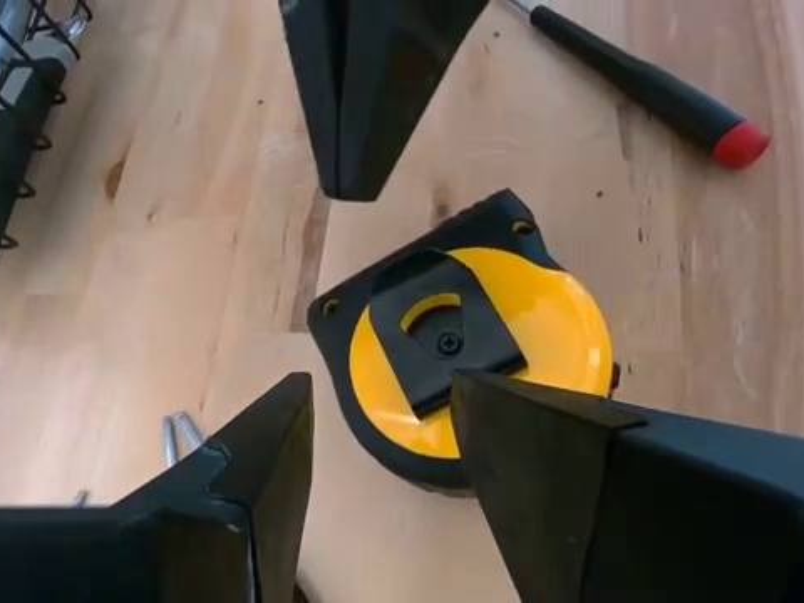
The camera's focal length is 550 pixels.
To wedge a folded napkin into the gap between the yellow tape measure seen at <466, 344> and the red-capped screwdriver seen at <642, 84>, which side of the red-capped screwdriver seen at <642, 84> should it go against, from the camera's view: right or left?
Left.
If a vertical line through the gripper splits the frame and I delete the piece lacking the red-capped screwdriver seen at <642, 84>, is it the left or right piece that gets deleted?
Left.
